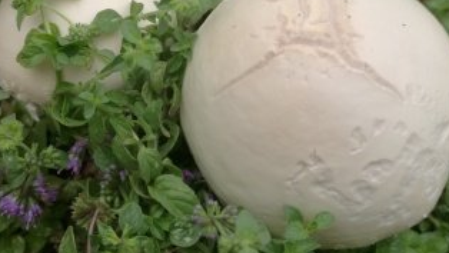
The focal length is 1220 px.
[request] What's the depth of the small white puffball mushroom near 325,102 in this frame, in mm?
[reply] 389 millimeters or so.
